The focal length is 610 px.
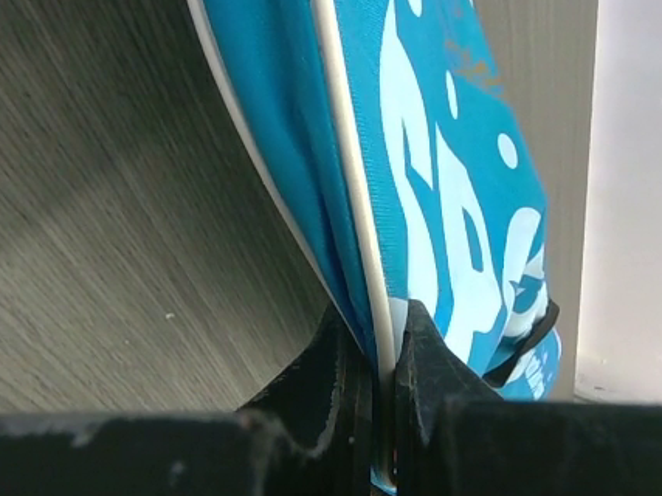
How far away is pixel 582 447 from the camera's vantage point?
0.032 m

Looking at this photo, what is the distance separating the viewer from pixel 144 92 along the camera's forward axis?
0.200 m

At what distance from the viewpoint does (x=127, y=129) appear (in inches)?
7.88

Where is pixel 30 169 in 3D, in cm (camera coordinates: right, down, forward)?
(-8.4, -2.2, 17.9)

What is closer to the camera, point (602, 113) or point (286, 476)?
point (286, 476)

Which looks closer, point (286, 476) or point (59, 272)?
point (286, 476)

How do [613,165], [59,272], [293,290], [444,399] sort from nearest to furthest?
[444,399] → [59,272] → [293,290] → [613,165]

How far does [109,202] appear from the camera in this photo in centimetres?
20.2

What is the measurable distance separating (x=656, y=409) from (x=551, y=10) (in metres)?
0.486

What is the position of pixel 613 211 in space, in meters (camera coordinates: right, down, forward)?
(0.355, -0.046, 0.732)

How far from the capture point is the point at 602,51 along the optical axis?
592 mm

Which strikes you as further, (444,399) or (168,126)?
(168,126)

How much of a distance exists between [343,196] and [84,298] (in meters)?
0.126

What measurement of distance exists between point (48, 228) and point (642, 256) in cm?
74.9

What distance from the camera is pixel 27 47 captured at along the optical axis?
16.9 centimetres

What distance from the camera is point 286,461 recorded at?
43mm

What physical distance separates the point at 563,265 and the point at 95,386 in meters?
0.616

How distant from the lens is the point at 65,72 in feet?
0.586

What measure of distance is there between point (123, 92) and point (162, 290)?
0.241 ft

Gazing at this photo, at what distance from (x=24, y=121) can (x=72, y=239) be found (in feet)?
0.128

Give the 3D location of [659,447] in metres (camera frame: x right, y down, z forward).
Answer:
(0.018, 0.011, 0.032)

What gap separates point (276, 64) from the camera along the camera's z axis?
117 mm

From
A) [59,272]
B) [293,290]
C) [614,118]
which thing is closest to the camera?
[59,272]
